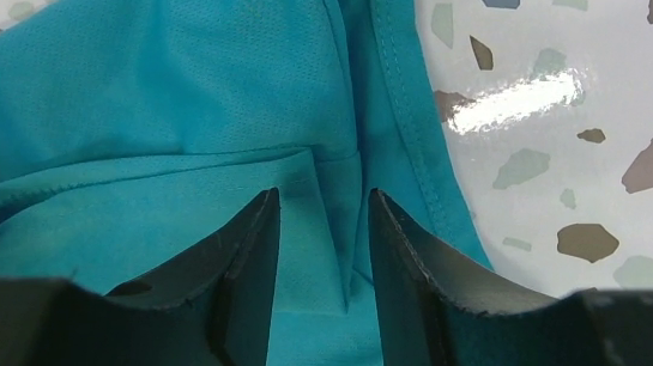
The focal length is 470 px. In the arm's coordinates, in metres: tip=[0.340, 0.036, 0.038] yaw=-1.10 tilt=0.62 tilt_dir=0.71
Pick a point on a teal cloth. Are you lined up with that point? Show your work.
Teal cloth: pixel (243, 60)
Going straight down, the gripper lands at: (329, 187)
Offset right in the image ~ -0.025 m
Offset up in the image ~ 0.044 m
Image right, in the arm's axes = (cos(yaw), sin(yaw)) = (cos(-1.10), sin(-1.10)) = (0.454, -0.891)
Image up, in the arm's axes = (-sin(yaw), cos(yaw)) = (0.891, 0.454)
Move = offset right * image right + offset up * image up = -0.025 * (0.454, -0.891) + 0.044 * (0.891, 0.454) = (0.028, 0.042) m
New position = tip + move = (0.340, 0.036) + (0.028, 0.042) = (0.368, 0.078) m
Length of the move = sqrt(0.028**2 + 0.042**2) = 0.050 m
Lined up (within 0.02 m)? 0.050 >= 0.02, so no
